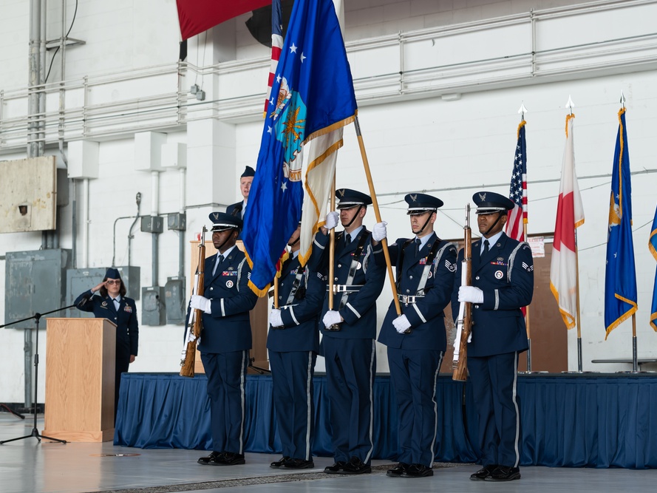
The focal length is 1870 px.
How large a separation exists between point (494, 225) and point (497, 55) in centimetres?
916

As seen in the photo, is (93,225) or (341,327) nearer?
(341,327)

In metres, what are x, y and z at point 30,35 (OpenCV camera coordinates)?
(-4.26, -3.01, 26.80)

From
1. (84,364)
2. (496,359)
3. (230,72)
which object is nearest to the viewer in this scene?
(496,359)

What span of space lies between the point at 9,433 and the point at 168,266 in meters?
6.33

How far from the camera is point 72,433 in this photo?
53.0 ft

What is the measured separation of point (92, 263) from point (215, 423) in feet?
45.0

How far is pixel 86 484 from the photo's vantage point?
10.5 m

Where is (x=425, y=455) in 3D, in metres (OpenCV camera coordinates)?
(0.57, 1.24, 11.05)

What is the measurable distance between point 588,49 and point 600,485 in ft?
31.3

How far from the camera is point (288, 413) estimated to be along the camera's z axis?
39.5ft

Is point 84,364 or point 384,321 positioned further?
point 84,364

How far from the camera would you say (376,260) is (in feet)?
37.8

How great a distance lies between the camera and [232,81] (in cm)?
2345

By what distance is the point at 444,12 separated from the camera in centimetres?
2163

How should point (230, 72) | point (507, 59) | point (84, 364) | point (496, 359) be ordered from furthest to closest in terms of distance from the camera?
point (230, 72)
point (507, 59)
point (84, 364)
point (496, 359)

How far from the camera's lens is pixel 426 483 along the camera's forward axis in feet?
33.9

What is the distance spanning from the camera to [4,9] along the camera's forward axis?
27.8m

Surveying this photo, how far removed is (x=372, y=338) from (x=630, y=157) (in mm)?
8202

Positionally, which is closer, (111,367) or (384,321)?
(384,321)

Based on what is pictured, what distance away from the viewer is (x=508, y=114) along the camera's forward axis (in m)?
20.3

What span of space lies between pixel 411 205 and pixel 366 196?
327 mm

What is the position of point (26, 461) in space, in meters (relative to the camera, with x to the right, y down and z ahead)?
(-2.12, 1.51, 13.12)
